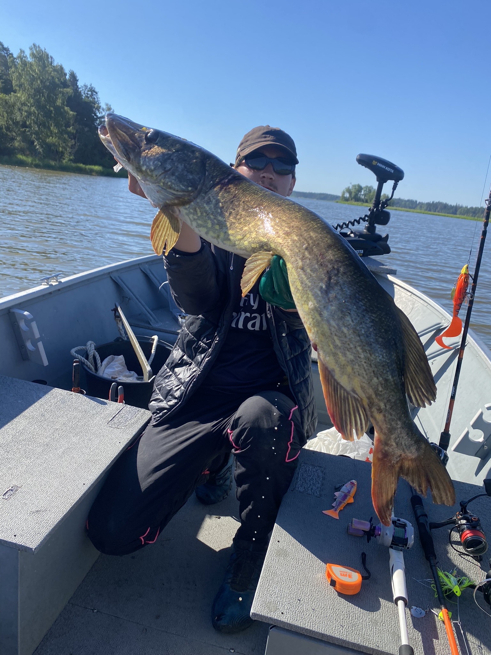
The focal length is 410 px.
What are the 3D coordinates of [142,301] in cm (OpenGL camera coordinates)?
(-125, 32, -493)

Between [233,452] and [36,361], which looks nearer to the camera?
[233,452]

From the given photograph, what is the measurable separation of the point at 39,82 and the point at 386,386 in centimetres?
5782

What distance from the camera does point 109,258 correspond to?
35.2ft

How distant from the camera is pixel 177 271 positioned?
2074mm

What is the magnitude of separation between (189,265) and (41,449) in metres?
1.20

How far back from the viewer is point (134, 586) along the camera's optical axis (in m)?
2.13

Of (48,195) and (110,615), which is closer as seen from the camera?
(110,615)

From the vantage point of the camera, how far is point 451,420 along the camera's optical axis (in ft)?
10.4

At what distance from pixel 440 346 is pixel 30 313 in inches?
144

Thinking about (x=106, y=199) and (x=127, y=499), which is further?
(x=106, y=199)

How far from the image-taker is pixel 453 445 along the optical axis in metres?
2.97

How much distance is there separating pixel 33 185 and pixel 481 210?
86.3 feet

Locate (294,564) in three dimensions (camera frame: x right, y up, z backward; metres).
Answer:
(0.21, -1.00, -1.72)

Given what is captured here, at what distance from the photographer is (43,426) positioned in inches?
88.1

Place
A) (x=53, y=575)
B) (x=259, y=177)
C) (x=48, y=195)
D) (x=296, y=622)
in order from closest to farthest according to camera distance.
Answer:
1. (x=296, y=622)
2. (x=53, y=575)
3. (x=259, y=177)
4. (x=48, y=195)

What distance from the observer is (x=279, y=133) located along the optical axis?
270cm

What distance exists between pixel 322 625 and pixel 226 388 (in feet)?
3.90

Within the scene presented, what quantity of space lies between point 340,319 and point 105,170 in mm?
49893

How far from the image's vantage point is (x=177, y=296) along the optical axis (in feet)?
7.24

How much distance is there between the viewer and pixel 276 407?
6.91 ft

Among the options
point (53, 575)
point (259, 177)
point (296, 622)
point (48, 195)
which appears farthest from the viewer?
point (48, 195)

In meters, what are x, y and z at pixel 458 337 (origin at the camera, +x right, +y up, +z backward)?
(1.87, -0.09, -3.58)
